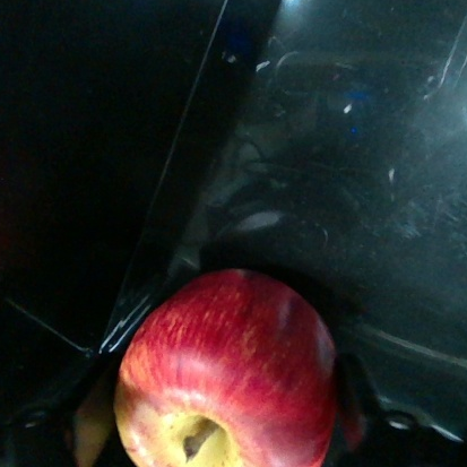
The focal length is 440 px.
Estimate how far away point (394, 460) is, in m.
0.091
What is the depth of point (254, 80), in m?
0.153
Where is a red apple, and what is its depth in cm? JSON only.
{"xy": [232, 362], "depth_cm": 12.2}
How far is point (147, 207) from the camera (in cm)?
17.5
